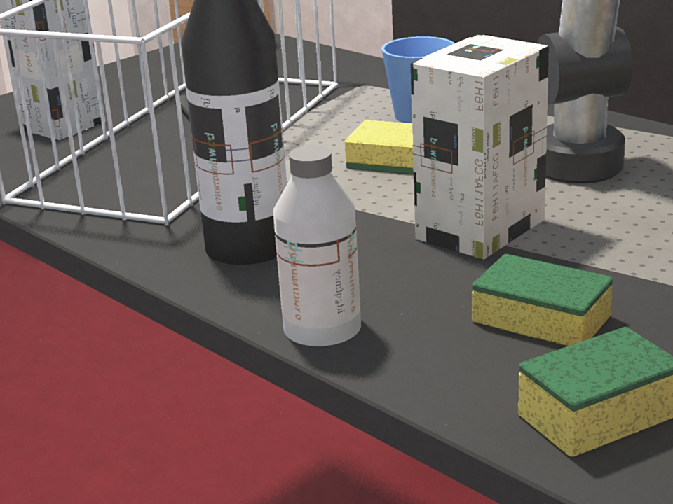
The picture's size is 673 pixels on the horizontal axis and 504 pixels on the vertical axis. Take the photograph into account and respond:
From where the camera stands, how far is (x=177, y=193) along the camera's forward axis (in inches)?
44.59

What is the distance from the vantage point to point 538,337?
0.84m

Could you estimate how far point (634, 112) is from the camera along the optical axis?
5.428 ft

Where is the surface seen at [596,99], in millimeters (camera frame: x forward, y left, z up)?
(1079, -241, 142)

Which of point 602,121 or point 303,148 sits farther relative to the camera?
point 602,121

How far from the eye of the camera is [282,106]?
4.424 ft

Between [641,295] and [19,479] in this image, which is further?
[19,479]

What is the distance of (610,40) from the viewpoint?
3.451 feet

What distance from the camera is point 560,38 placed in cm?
106.2

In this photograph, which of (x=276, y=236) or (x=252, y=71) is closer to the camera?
(x=276, y=236)

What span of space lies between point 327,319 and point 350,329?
0.075 ft

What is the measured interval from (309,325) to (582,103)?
38.8cm

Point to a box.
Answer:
(479, 143)

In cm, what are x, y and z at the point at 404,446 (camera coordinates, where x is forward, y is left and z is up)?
(77.5, -4.6, -13.0)

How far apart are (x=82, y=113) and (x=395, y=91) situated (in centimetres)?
35.2

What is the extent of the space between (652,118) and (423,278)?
32.09 inches

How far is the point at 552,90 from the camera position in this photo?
1075mm

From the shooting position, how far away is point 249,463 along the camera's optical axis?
2291mm
